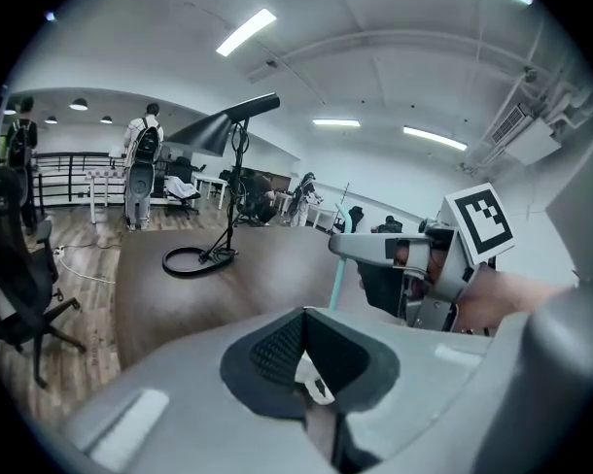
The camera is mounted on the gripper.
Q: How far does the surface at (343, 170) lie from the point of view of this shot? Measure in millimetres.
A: 4077 millimetres, roughly.
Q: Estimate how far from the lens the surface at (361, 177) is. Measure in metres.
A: Depth: 3.796 metres.
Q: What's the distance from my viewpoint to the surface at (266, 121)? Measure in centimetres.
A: That's 338.2 centimetres.
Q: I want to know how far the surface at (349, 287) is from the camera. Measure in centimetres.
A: I'd say 49.1 centimetres.
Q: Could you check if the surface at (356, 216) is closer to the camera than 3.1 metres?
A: Nope.
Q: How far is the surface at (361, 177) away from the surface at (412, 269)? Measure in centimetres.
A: Best guess: 442.6 centimetres.
